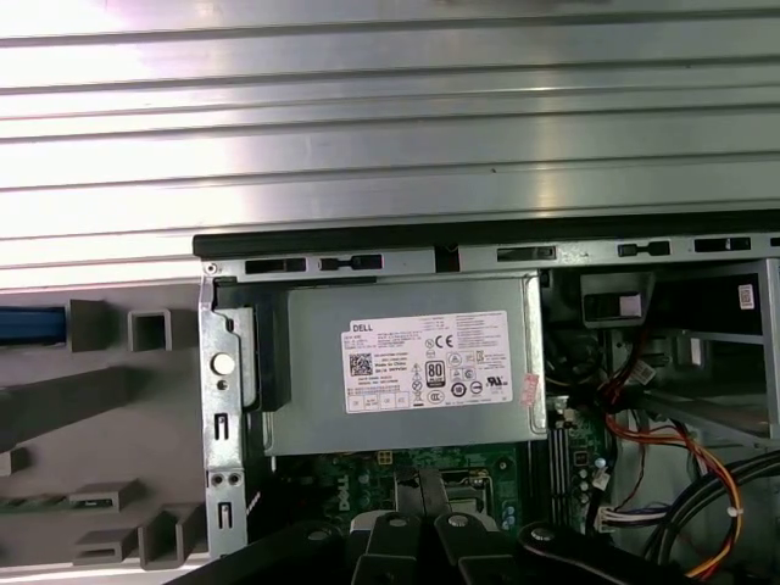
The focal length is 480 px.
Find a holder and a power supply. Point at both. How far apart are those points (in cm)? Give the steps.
Holder: at (96, 402), depth ≈ 33.1 cm
Power supply: at (407, 366), depth ≈ 22.2 cm
Offset in the image plane ≈ 21.5 cm
Depth offset = 33.1 - 22.2 = 10.9 cm
Distance = √(offset in the image plane² + depth offset²) = √(21.5² + 10.9²) = 24.1 cm
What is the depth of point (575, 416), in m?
0.363
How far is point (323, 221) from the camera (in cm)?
38.2
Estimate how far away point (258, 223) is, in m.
0.381
